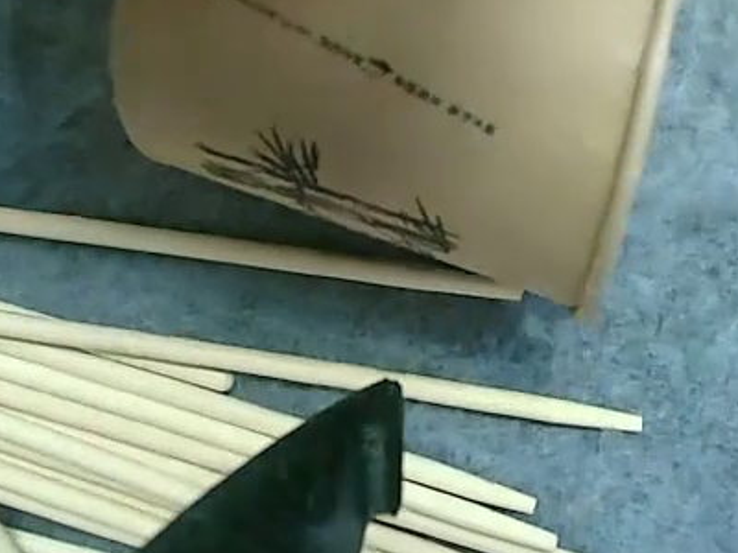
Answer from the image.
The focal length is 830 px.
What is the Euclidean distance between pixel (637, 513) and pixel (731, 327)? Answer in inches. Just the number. 1.9
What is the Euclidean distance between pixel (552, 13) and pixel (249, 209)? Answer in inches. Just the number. 3.7
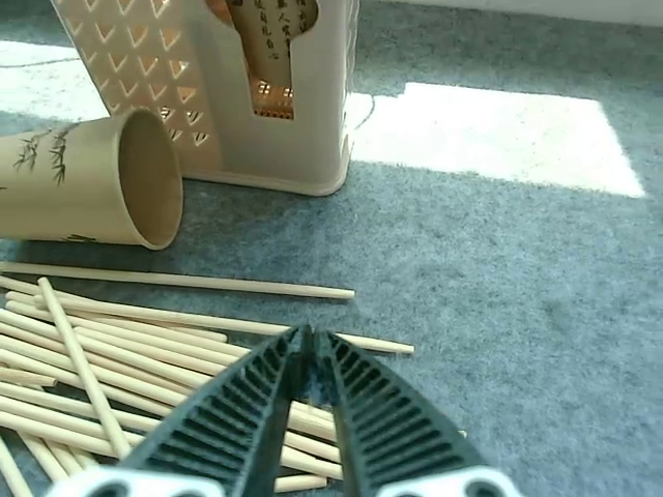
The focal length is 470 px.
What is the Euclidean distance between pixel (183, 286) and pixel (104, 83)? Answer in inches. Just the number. 4.5
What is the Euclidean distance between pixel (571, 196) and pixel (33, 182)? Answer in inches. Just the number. 11.9
